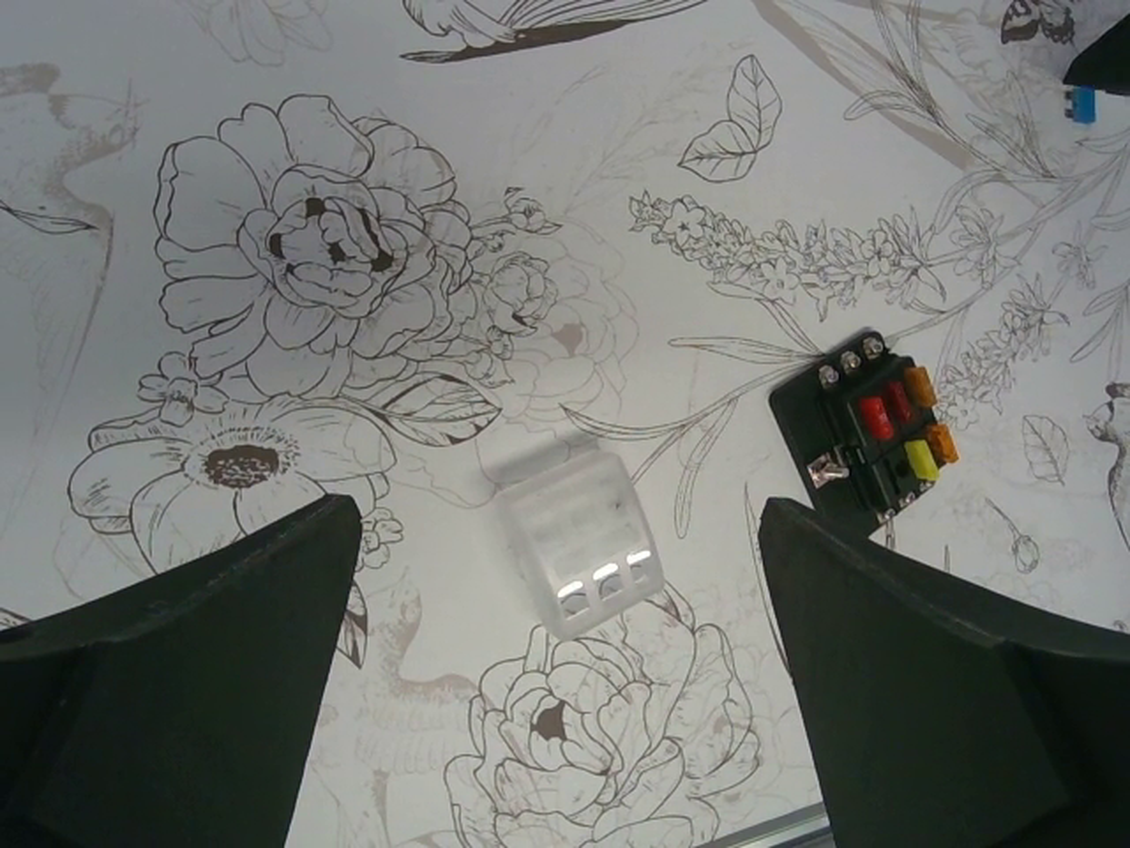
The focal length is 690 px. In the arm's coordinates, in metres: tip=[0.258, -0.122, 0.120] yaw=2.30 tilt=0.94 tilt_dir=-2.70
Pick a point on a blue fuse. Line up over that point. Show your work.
Blue fuse: pixel (1081, 98)
Going straight down, the gripper lands at: (437, 477)
Gap right in the picture ≈ 0.358 m
Gap up in the picture ≈ 0.202 m
Picture right, in the arm's axes = (cos(yaw), sin(yaw)) = (cos(2.30), sin(2.30)) = (-0.666, 0.746)
Picture up, in the arm's axes = (-sin(yaw), cos(yaw)) = (-0.746, -0.666)
Move = gap right × picture right + gap up × picture up = 0.358 × (-0.666, 0.746) + 0.202 × (-0.746, -0.666) = (-0.389, 0.133) m
Goal = tip + move = (0.258, -0.122) + (-0.389, 0.133) = (-0.131, 0.011) m
Length of the move = √((-0.389)² + 0.133²) = 0.411 m
Lined up before the move (within 0.02 m)? 0.411 ≥ 0.02, so no
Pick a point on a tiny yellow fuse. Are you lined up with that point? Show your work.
Tiny yellow fuse: pixel (920, 454)
Going straight down, the gripper lands at: (437, 477)
Gap right in the picture ≈ 0.211 m
Gap up in the picture ≈ 0.007 m
Picture right, in the arm's axes = (cos(yaw), sin(yaw)) = (cos(2.30), sin(2.30)) = (-0.666, 0.746)
Picture up, in the arm's axes = (-sin(yaw), cos(yaw)) = (-0.746, -0.666)
Move = gap right × picture right + gap up × picture up = 0.211 × (-0.666, 0.746) + 0.007 × (-0.746, -0.666) = (-0.146, 0.153) m
Goal = tip + move = (0.258, -0.122) + (-0.146, 0.153) = (0.112, 0.031) m
Length of the move = √((-0.146)² + 0.153²) = 0.211 m
Lined up (within 0.02 m)? 0.211 ≥ 0.02, so no
